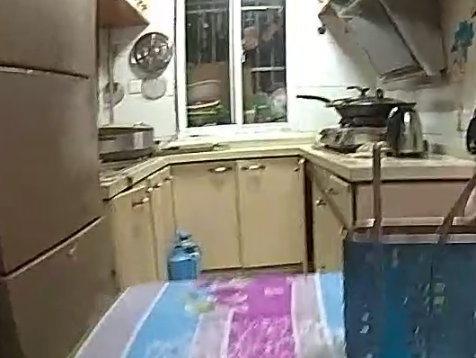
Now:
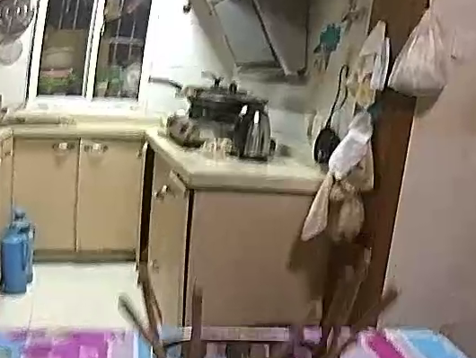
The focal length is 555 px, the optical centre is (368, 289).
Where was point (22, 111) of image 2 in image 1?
[175, 142]
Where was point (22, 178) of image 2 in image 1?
[182, 202]
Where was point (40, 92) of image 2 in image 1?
[191, 123]
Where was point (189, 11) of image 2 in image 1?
[324, 32]
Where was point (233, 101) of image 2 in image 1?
[381, 104]
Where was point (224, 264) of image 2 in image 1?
hidden
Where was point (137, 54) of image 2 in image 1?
[280, 79]
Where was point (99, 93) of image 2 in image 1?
[248, 120]
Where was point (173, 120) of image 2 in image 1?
[326, 133]
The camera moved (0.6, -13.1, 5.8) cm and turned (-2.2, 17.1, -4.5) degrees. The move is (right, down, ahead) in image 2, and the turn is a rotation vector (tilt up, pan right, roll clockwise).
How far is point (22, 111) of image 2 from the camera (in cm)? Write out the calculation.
Match in image 1: (175, 142)
Lens distortion: too large to triangulate
Depth by eye ≈ 271.4 cm
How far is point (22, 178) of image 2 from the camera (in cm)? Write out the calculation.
Match in image 1: (182, 202)
Lens distortion: too large to triangulate
Depth by eye ≈ 260.8 cm
